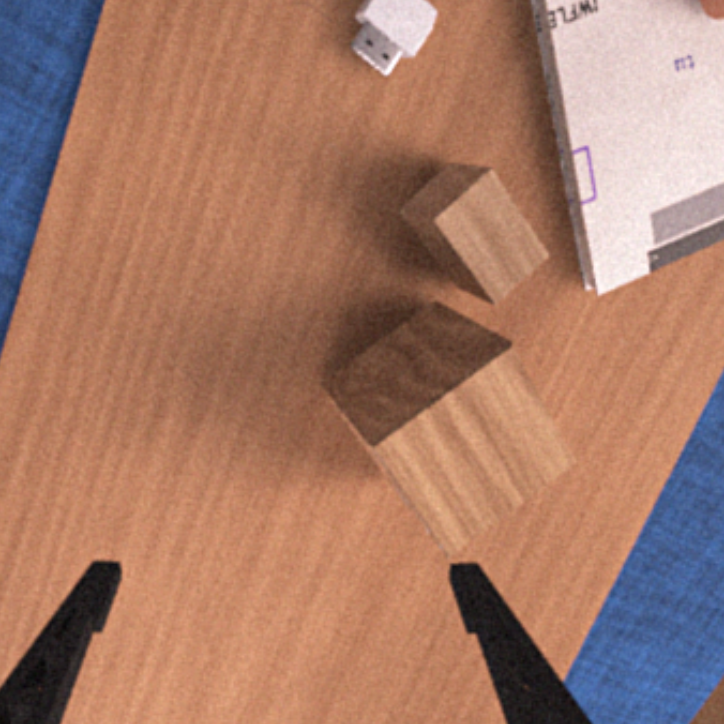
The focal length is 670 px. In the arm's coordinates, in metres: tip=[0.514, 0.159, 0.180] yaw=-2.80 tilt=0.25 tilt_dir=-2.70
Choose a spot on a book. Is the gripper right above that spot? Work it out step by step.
Book: pixel (682, 84)
Spot straight below the gripper: (208, 372)
Offset right in the picture ≈ 0.190 m
Offset up in the picture ≈ 0.110 m
Picture right, in the arm's axes = (cos(yaw), sin(yaw)) = (cos(-2.80), sin(-2.80)) = (-0.942, -0.335)
Picture up, in the arm's axes = (-sin(yaw), cos(yaw)) = (0.335, -0.942)
Move = offset right * picture right + offset up * picture up = 0.190 * (-0.942, -0.335) + 0.110 * (0.335, -0.942) = (-0.142, -0.167) m
New position = tip + move = (0.514, 0.159) + (-0.142, -0.167) = (0.372, -0.008) m
Length of the move = sqrt((-0.142)^2 + (-0.167)^2) = 0.219 m
Lined up (within 0.02 m)? 0.219 >= 0.02, so no
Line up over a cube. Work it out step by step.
Cube: pixel (450, 423)
Spot straight below the gripper: (208, 372)
Offset right in the picture ≈ 0.073 m
Offset up in the picture ≈ -0.003 m
Picture right, in the arm's axes = (cos(yaw), sin(yaw)) = (cos(-2.80), sin(-2.80)) = (-0.942, -0.335)
Picture up, in the arm's axes = (-sin(yaw), cos(yaw)) = (0.335, -0.942)
Move = offset right * picture right + offset up * picture up = 0.073 * (-0.942, -0.335) + (-0.003) * (0.335, -0.942) = (-0.070, -0.022) m
New position = tip + move = (0.514, 0.159) + (-0.070, -0.022) = (0.444, 0.137) m
Length of the move = sqrt((-0.070)^2 + (-0.022)^2) = 0.073 m
Already lined up (within 0.02 m)? 0.073 >= 0.02, so no
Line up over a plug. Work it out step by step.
Plug: pixel (390, 24)
Spot straight below the gripper: (208, 372)
Offset right in the picture ≈ 0.065 m
Offset up in the picture ≈ 0.126 m
Picture right, in the arm's axes = (cos(yaw), sin(yaw)) = (cos(-2.80), sin(-2.80)) = (-0.942, -0.335)
Picture up, in the arm's axes = (-sin(yaw), cos(yaw)) = (0.335, -0.942)
Move = offset right * picture right + offset up * picture up = 0.065 * (-0.942, -0.335) + 0.126 * (0.335, -0.942) = (-0.019, -0.140) m
New position = tip + move = (0.514, 0.159) + (-0.019, -0.140) = (0.495, 0.019) m
Length of the move = sqrt((-0.019)^2 + (-0.140)^2) = 0.141 m
Already lined up (within 0.02 m)? 0.141 >= 0.02, so no
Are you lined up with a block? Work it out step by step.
Block: pixel (474, 232)
Spot straight below the gripper: (208, 372)
Offset right in the picture ≈ 0.091 m
Offset up in the picture ≈ 0.057 m
Picture right, in the arm's axes = (cos(yaw), sin(yaw)) = (cos(-2.80), sin(-2.80)) = (-0.942, -0.335)
Picture up, in the arm's axes = (-sin(yaw), cos(yaw)) = (0.335, -0.942)
Move = offset right * picture right + offset up * picture up = 0.091 * (-0.942, -0.335) + 0.057 * (0.335, -0.942) = (-0.067, -0.084) m
New position = tip + move = (0.514, 0.159) + (-0.067, -0.084) = (0.447, 0.075) m
Length of the move = sqrt((-0.067)^2 + (-0.084)^2) = 0.107 m
Lined up (within 0.02 m)? 0.107 >= 0.02, so no
